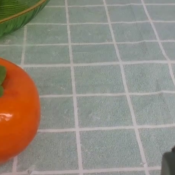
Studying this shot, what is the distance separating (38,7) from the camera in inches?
13.99

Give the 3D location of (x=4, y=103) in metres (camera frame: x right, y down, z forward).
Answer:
(-0.054, 0.011, 0.222)

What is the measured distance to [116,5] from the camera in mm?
428

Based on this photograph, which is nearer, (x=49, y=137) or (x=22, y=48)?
(x=49, y=137)

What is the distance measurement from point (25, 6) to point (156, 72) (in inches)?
7.02

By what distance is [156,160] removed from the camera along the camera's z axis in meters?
0.266

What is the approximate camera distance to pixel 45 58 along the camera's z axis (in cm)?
35.0

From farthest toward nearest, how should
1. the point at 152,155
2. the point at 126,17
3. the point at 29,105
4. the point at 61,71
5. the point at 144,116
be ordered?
the point at 126,17, the point at 61,71, the point at 144,116, the point at 152,155, the point at 29,105

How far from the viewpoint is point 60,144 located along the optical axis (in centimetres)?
27.2

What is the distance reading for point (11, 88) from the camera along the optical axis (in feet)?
0.776

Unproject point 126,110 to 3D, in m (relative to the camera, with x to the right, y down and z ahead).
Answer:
(0.034, 0.020, 0.302)

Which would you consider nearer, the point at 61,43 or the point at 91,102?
the point at 91,102

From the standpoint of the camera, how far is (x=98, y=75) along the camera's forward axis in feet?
1.092

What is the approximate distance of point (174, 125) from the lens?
293 mm

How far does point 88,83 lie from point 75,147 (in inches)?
2.94

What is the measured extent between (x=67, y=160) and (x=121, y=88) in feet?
0.308

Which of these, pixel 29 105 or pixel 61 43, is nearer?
pixel 29 105

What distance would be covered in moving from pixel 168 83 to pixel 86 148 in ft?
0.362

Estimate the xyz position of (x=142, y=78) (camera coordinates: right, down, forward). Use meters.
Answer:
(0.053, -0.009, 0.333)

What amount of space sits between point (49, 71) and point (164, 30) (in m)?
0.145

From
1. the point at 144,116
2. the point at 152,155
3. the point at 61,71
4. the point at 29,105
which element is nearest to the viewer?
the point at 29,105

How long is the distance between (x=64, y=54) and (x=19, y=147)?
0.475 feet

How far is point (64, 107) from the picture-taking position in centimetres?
30.1
